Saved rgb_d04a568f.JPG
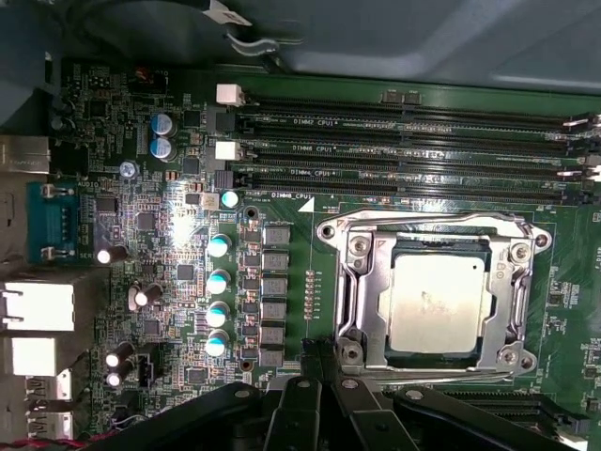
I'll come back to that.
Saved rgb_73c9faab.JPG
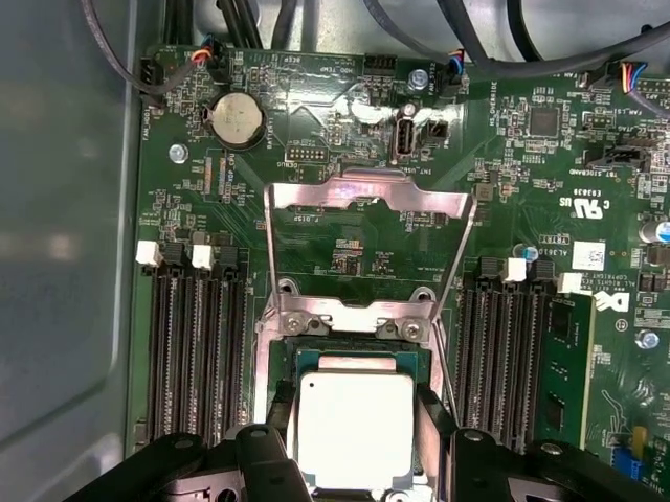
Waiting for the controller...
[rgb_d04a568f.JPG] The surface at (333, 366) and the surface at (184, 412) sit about 2.3 inches from each other.
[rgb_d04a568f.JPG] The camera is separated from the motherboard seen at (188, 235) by 6.2 inches.
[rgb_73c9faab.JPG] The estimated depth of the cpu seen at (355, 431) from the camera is 6.0 inches.
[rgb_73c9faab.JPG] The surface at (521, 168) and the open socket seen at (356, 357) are 4.0 inches apart.
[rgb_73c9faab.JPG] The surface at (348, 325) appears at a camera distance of 6.5 inches.
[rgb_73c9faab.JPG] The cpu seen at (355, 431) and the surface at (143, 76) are 6.2 inches apart.
